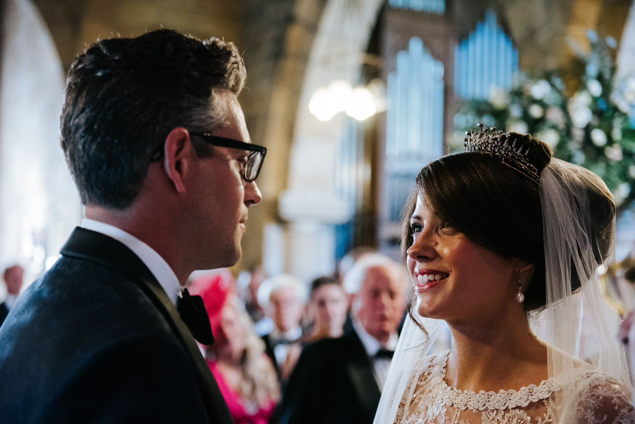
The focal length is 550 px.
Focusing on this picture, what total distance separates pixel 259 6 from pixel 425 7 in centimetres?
345

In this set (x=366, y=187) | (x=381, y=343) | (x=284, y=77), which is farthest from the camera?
(x=366, y=187)

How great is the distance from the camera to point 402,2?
9.67 metres

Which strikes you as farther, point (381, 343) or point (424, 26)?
point (424, 26)

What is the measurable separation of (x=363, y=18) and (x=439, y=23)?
2.61m

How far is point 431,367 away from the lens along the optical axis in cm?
184

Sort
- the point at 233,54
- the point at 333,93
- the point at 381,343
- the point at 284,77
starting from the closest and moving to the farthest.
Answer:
the point at 233,54 → the point at 381,343 → the point at 333,93 → the point at 284,77

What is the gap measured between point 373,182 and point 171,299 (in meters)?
8.65

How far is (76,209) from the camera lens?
6.95 m

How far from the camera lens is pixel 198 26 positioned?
8.07 meters

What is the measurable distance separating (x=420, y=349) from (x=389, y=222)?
25.1 feet

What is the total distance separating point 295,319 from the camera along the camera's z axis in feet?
15.5

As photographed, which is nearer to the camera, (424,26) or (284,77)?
(284,77)

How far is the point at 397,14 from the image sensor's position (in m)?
9.48

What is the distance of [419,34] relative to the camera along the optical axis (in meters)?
9.70

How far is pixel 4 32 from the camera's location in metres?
9.04

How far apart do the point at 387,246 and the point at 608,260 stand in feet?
25.6

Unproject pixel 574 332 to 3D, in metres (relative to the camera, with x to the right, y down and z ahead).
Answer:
(0.75, 0.35, 1.59)

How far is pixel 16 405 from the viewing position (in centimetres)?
103

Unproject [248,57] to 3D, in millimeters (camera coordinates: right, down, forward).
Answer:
(-1009, -2265, 8016)

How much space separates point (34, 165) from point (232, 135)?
772 cm

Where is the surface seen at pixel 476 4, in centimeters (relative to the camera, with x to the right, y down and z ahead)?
(307, -400, 1053)

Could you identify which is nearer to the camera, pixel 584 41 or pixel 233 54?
pixel 233 54
